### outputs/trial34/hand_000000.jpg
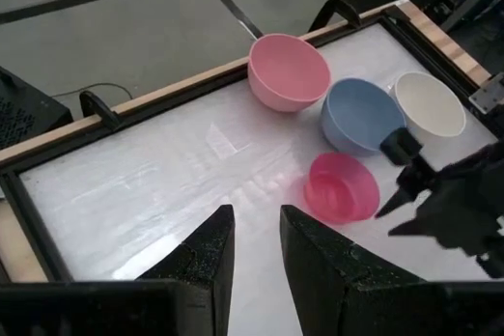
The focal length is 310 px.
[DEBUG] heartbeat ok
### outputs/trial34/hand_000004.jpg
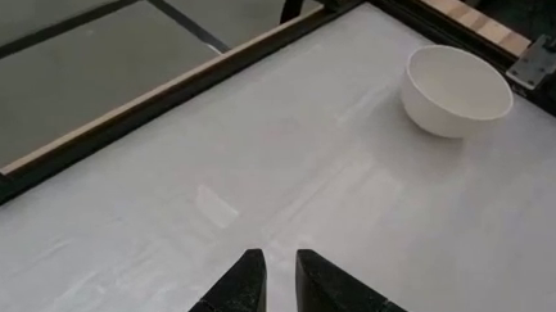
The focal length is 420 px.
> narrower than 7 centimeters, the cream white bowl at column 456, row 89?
No
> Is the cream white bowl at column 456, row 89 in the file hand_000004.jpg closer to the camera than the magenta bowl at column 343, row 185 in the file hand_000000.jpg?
No
